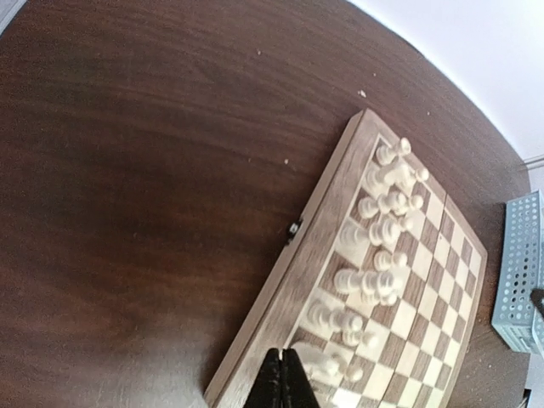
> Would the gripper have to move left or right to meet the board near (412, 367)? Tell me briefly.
Right, I think.
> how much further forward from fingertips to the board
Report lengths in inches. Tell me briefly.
Roughly 3 in ahead of the tips.
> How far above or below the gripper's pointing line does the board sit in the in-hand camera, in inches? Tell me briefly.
Estimate: 6 in down.
